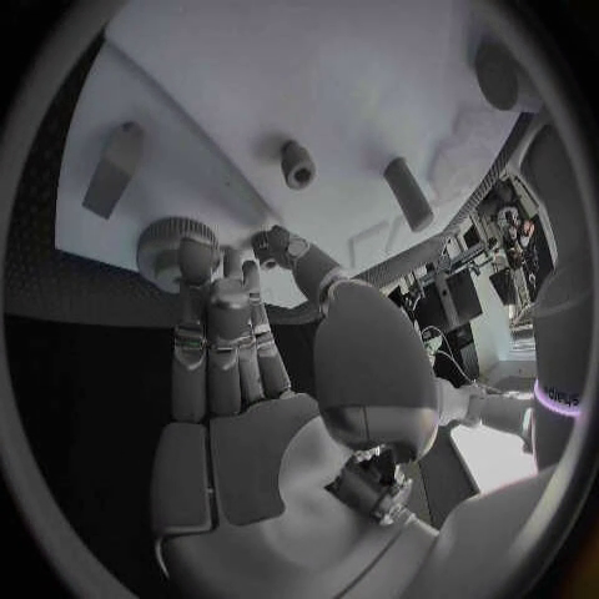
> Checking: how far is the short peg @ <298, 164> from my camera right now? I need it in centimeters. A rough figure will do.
5 centimeters
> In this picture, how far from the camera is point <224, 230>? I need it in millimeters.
110 millimeters
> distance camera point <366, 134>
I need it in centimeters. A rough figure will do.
6 centimeters
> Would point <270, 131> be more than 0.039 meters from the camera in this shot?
yes
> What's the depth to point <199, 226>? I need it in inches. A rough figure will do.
4 inches
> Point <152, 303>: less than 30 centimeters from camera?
yes
